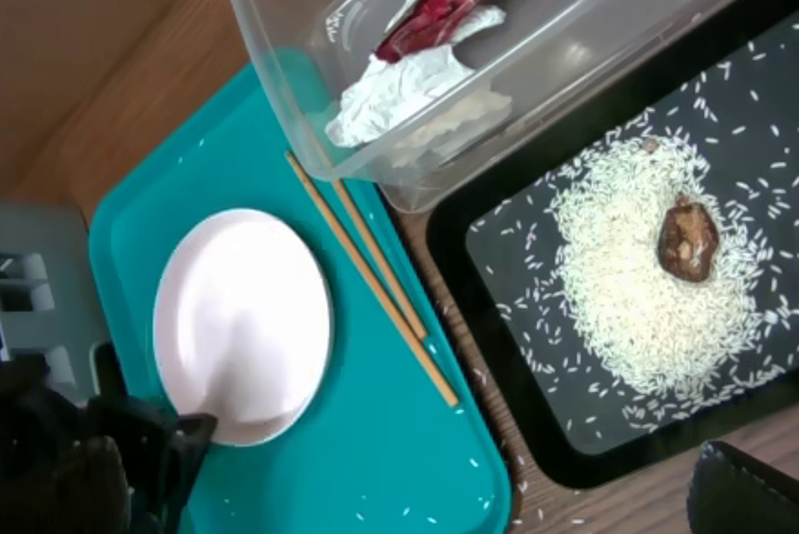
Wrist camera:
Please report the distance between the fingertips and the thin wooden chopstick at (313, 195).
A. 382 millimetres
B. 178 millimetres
A. 382 millimetres
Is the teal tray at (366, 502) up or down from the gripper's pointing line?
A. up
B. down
B. down
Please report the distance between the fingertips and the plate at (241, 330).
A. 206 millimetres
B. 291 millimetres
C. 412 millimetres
C. 412 millimetres
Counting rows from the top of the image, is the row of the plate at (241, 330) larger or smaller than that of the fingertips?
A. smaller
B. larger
A. smaller
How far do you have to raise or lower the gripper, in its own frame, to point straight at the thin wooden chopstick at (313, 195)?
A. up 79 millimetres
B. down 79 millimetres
B. down 79 millimetres
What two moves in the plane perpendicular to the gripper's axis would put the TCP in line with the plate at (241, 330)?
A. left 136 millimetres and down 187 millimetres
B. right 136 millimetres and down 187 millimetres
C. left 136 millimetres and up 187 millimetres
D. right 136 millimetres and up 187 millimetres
A. left 136 millimetres and down 187 millimetres
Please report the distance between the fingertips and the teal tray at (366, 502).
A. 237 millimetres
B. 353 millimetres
B. 353 millimetres
